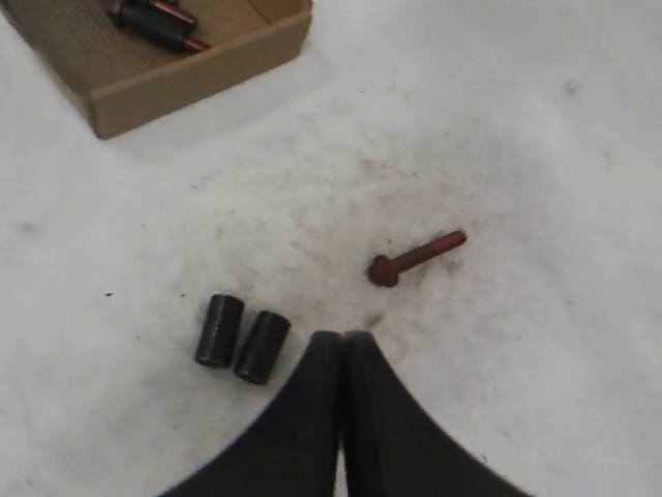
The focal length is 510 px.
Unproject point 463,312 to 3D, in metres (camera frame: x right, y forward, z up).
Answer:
(0.079, 0.307, -0.052)

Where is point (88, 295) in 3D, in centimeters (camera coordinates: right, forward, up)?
(-12.0, 25.3, -3.4)

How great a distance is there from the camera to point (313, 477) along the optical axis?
63 millimetres

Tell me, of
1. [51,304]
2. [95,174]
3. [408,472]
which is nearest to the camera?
[408,472]

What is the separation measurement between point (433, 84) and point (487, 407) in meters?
0.234

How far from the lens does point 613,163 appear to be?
0.404 metres

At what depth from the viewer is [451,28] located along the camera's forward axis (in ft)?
1.405

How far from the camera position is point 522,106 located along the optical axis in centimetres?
40.7

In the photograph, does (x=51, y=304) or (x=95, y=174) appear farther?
(x=95, y=174)

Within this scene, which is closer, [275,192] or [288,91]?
[275,192]

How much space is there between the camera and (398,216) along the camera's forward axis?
1.070 ft

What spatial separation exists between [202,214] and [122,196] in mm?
43

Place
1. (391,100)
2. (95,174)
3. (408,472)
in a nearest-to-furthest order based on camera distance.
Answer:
(408,472) → (95,174) → (391,100)

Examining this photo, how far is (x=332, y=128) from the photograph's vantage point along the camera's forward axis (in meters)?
0.345

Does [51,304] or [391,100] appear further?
[391,100]

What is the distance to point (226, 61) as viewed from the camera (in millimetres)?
309

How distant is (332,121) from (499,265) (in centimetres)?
14.5

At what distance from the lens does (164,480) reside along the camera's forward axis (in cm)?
22.7

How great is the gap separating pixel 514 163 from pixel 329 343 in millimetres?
309

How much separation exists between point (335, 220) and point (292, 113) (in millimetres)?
83

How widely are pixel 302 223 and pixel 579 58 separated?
0.316 metres

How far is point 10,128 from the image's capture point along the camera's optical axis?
282mm

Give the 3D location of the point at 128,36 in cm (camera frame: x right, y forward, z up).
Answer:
(-13.1, 33.2, 12.2)
